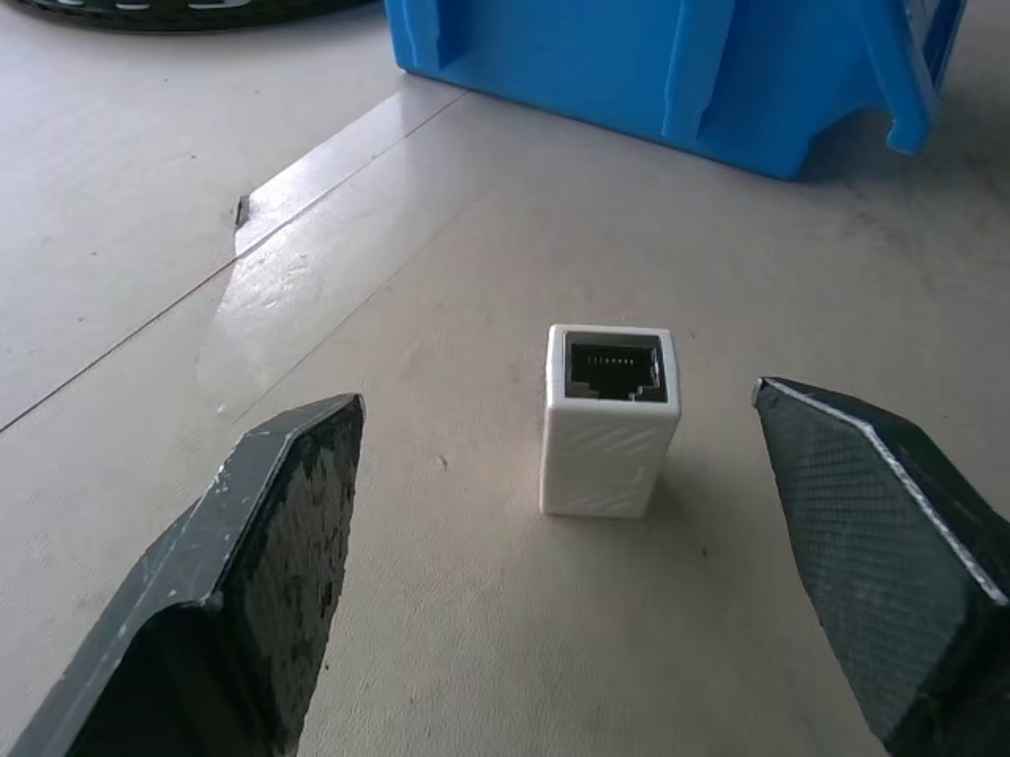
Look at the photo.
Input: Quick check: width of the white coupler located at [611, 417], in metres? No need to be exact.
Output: 0.02 m
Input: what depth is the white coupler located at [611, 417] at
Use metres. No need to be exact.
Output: 0.10 m
